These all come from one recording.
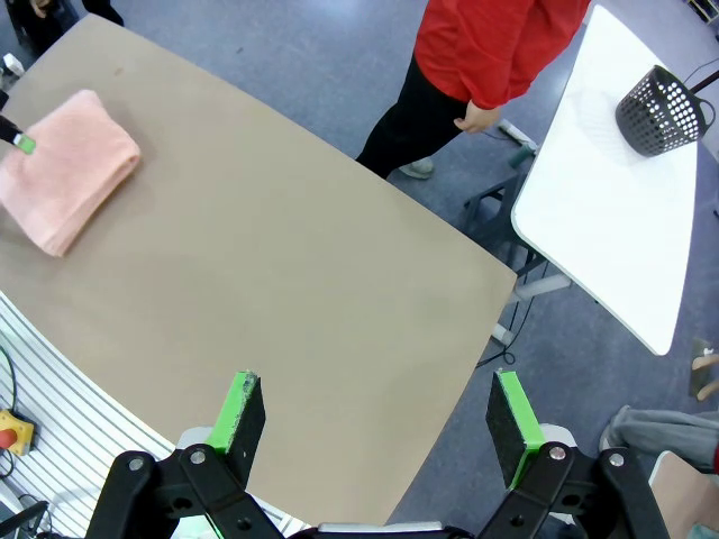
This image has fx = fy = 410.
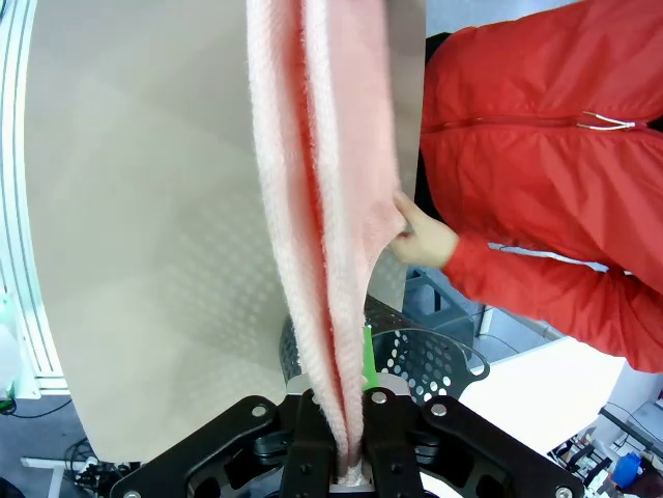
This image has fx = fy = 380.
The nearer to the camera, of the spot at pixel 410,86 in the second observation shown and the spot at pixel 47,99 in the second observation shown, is the spot at pixel 47,99 in the second observation shown.
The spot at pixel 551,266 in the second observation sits 0.455 m from the camera.
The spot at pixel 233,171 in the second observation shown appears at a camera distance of 0.496 m.
